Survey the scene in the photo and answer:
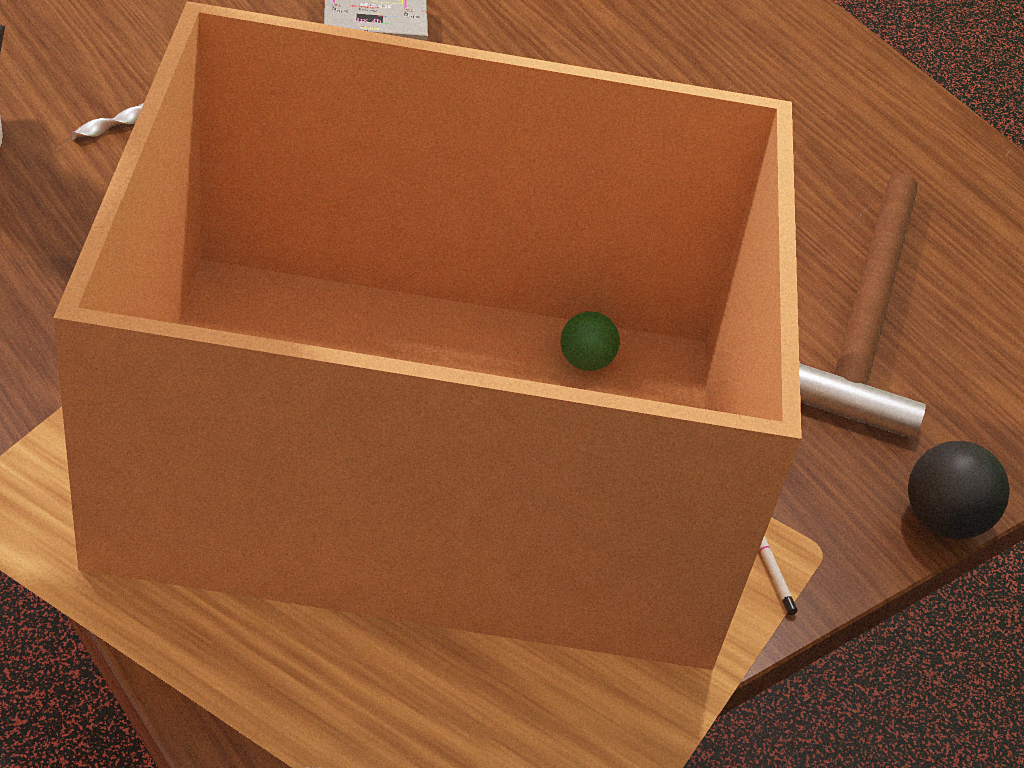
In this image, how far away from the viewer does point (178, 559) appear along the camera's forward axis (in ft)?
3.335

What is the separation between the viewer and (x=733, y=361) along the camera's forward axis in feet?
3.596

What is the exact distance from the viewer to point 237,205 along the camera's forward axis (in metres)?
1.192

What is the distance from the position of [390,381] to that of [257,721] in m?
0.235

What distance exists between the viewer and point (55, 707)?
69.99 inches

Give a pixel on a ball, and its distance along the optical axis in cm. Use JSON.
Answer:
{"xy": [958, 489], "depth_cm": 109.9}

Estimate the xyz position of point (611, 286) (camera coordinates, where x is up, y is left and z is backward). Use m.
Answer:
(0.071, -0.072, -1.212)

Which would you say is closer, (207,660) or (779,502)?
(207,660)

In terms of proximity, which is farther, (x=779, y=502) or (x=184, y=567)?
(x=779, y=502)

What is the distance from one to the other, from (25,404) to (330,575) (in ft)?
0.863

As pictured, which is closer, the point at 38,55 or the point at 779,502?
the point at 779,502

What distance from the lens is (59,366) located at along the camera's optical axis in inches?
35.54

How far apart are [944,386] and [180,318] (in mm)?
565

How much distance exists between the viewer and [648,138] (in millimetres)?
1114

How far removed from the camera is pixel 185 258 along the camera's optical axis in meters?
1.170

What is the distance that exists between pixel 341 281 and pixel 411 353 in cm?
8.7

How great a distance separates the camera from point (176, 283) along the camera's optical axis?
3.779ft

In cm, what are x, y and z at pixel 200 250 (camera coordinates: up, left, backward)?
(9.8, 22.9, -122.5)
